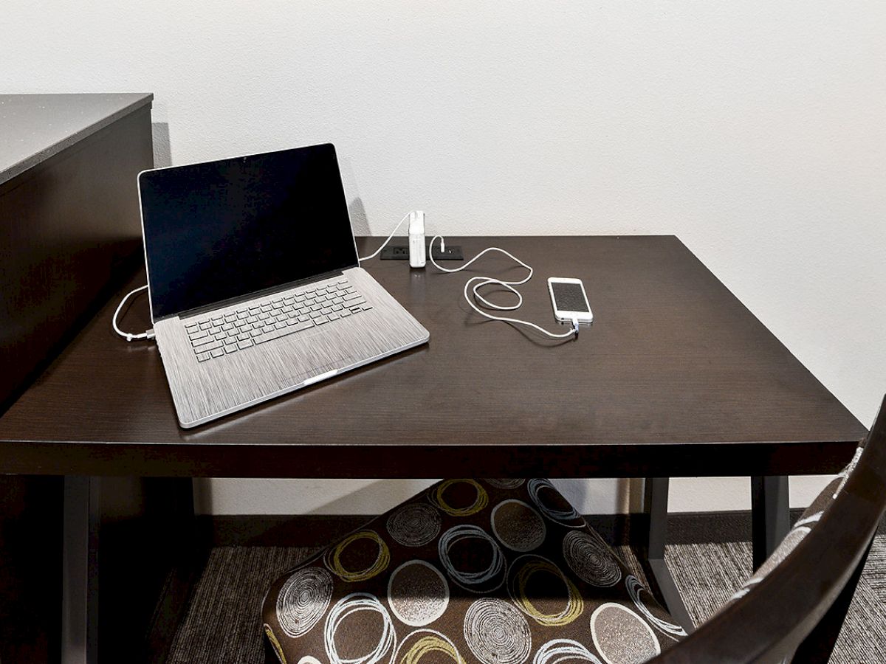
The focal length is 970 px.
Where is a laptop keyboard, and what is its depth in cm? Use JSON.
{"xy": [273, 318], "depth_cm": 144.2}
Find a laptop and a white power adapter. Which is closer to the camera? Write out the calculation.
Laptop: at (261, 282), depth ≈ 151.0 cm
White power adapter: at (416, 239), depth ≈ 166.2 cm
Comparison: 151.0 < 166.2
Closer to the camera: laptop
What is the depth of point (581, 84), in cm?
173.5
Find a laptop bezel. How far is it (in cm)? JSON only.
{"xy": [252, 293], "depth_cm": 150.2}
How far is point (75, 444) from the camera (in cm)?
121.8
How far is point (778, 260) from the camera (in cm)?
188.3
